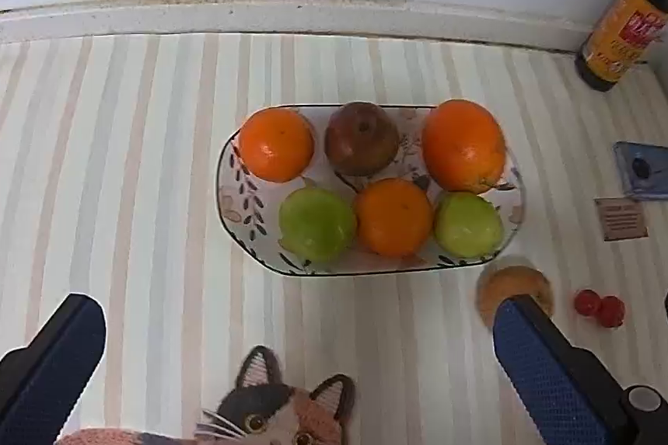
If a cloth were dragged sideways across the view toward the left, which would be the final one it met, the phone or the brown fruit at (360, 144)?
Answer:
the brown fruit
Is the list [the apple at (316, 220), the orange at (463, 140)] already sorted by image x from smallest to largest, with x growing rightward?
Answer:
yes
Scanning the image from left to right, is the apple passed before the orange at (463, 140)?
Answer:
yes
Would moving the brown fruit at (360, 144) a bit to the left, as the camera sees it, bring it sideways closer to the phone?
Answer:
no
